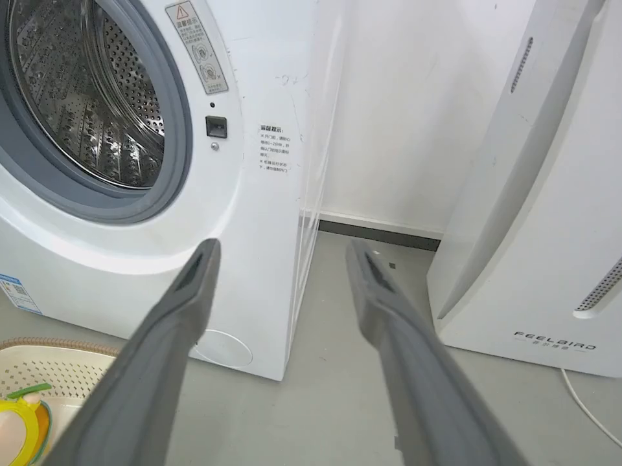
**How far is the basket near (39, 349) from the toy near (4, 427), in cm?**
About 12.5 centimetres.

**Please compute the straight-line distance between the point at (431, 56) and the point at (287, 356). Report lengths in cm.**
About 67.7 centimetres.

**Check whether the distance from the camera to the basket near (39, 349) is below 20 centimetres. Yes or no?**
No.

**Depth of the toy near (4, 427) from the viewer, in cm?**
About 35.6 centimetres.

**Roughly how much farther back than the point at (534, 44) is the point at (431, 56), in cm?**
About 21.7 centimetres.

